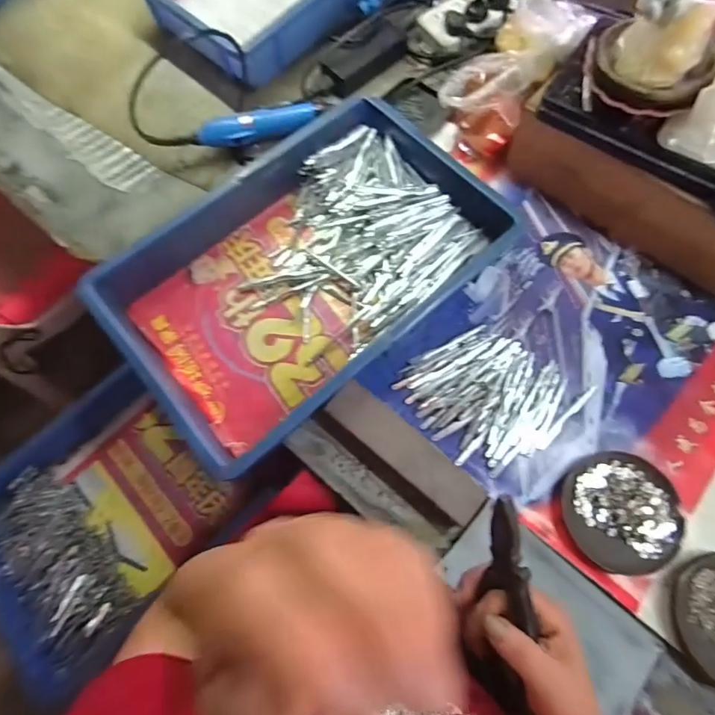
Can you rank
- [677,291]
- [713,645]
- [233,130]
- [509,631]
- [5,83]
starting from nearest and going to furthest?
[509,631]
[713,645]
[677,291]
[233,130]
[5,83]

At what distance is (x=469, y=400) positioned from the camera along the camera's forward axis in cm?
50.3

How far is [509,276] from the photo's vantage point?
1.875 feet

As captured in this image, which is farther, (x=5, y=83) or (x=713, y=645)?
(x=5, y=83)

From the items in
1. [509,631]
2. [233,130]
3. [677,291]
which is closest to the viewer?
[509,631]

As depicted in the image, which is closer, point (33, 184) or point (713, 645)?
point (713, 645)

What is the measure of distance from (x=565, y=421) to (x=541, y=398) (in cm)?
3.8

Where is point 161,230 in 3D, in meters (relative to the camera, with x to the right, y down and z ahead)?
(-0.224, -0.145, 0.513)

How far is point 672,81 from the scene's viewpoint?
425 mm

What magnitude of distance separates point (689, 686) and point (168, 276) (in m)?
0.69

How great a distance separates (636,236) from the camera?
57.8 centimetres

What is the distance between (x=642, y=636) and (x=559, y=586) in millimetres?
80

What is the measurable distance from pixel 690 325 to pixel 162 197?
0.70 meters

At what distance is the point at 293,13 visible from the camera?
63.2cm

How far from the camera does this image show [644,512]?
45.3cm

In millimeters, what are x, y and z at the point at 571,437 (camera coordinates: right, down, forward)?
(237, 88, 501)

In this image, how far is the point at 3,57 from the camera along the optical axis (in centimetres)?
74.6

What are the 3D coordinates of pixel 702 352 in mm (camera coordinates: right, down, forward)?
(401, -6, 524)

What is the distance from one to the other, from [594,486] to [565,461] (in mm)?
36

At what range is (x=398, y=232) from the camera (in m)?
0.56

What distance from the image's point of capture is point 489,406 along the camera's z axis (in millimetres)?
499

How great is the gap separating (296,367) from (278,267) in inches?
5.52

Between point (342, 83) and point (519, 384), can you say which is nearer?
point (519, 384)
